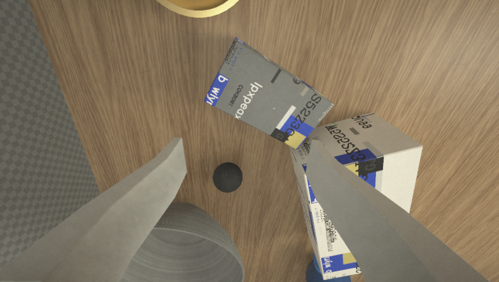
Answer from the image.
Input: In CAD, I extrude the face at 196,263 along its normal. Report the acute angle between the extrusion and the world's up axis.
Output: roughly 52°
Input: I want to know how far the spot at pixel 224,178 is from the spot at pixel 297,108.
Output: roughly 9.9 centimeters
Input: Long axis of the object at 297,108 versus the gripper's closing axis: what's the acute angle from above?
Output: roughly 30°
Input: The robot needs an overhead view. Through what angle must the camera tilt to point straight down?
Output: roughly 31°
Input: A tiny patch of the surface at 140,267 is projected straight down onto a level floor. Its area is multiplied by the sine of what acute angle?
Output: roughly 34°
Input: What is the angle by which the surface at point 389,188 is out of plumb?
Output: roughly 90°
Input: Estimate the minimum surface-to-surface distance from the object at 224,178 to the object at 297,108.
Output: roughly 5.8 centimeters
